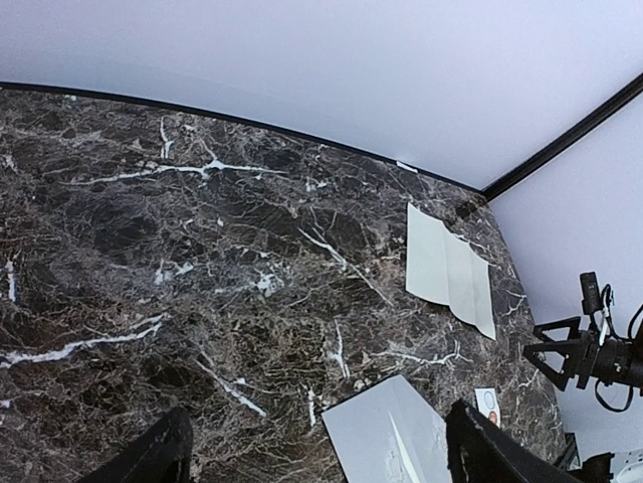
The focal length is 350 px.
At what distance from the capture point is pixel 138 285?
0.970ft

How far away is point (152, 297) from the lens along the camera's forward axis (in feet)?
0.979

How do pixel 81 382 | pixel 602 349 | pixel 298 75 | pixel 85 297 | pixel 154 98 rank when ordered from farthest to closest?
pixel 298 75 → pixel 154 98 → pixel 602 349 → pixel 85 297 → pixel 81 382

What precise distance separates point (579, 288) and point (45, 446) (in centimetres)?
102.6

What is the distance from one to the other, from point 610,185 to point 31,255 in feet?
3.557

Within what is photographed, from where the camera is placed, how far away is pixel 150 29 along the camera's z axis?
32.8 cm

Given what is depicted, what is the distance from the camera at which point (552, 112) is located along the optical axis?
2.078ft

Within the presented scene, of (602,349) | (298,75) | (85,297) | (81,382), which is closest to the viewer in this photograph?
(81,382)

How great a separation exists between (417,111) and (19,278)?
629 mm

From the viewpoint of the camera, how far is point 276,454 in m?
0.289

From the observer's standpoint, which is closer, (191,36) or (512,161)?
(191,36)

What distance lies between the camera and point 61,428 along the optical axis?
19.9 centimetres

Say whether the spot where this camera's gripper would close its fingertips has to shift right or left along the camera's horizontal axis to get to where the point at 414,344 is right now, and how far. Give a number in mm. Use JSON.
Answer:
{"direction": "right", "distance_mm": 140}

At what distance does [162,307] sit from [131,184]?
0.461ft

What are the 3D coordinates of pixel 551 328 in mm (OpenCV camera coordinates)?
(364, 131, 430)

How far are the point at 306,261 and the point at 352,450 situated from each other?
229 mm

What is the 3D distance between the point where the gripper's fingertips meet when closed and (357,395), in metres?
0.301

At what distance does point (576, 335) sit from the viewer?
399mm

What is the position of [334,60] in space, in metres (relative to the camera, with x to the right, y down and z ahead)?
(0.030, -0.259, 0.446)

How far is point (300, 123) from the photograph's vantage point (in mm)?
547

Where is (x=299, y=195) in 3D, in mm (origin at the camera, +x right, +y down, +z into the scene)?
(-18, -64, 467)

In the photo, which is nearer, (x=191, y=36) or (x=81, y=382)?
(x=81, y=382)

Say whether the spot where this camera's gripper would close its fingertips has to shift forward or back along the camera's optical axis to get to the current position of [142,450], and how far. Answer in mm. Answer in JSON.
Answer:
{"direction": "back", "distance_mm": 28}

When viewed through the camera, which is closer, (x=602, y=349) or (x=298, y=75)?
(x=602, y=349)

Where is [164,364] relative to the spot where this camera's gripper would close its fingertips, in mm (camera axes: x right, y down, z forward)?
(-135, 55, 184)

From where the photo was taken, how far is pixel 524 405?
54.7 centimetres

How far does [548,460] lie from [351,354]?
58.3cm
